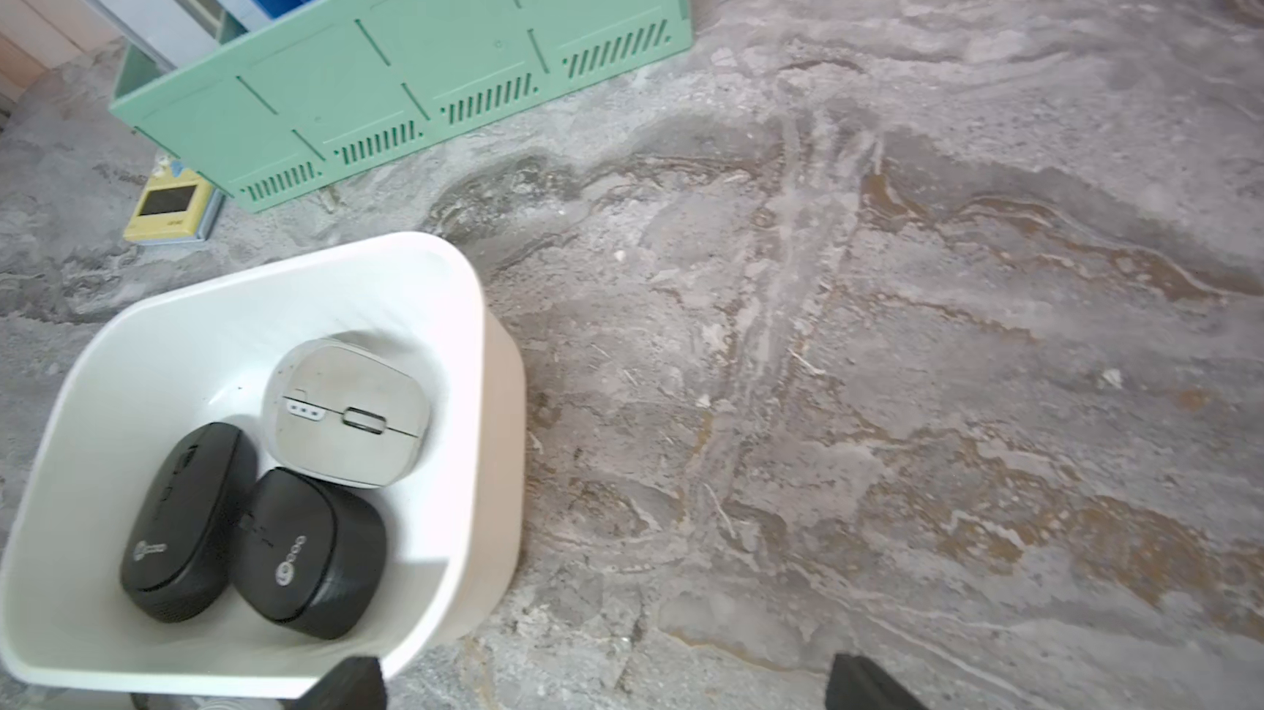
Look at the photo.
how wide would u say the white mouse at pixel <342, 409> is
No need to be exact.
Approx. 8 centimetres.

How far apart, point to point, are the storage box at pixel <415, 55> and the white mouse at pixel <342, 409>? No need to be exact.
Approx. 19 centimetres.

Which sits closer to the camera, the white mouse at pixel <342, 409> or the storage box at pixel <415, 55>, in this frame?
The white mouse.

